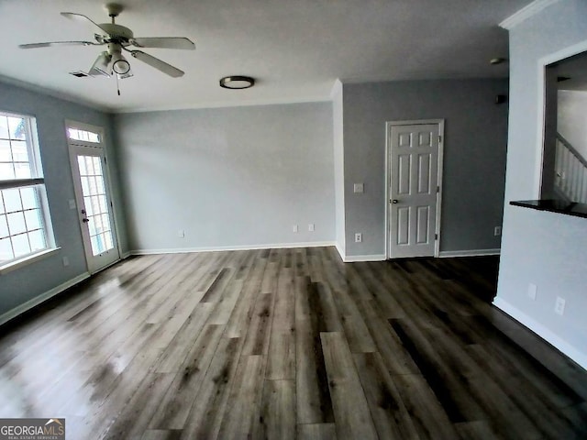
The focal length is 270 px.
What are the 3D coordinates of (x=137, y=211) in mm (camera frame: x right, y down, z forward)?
(-2955, -165, 5137)

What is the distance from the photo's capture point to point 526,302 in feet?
7.91

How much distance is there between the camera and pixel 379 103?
12.8 ft

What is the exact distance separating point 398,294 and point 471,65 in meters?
3.02

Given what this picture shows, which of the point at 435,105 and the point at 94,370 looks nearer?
the point at 94,370

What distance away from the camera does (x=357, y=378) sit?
1.88m

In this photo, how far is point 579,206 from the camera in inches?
77.3

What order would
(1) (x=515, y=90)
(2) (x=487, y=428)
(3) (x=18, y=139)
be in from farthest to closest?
(3) (x=18, y=139) > (1) (x=515, y=90) > (2) (x=487, y=428)

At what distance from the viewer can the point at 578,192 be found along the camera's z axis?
3361 millimetres

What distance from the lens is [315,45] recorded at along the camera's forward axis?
8.77 feet

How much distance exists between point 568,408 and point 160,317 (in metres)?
3.24

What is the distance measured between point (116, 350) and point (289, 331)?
147cm

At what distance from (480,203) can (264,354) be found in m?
3.90

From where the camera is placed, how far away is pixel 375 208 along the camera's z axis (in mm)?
4164

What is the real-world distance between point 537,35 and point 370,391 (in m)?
3.00

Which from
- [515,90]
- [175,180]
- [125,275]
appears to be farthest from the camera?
[175,180]

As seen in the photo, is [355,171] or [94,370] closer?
[94,370]

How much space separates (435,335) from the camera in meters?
2.31

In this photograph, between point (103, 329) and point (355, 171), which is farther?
point (355, 171)

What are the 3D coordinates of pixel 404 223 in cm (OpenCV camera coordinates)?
(171, 5, 418)

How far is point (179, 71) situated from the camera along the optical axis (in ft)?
7.65

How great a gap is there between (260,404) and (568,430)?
169cm

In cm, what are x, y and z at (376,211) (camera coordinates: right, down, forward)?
(127, -13, 417)
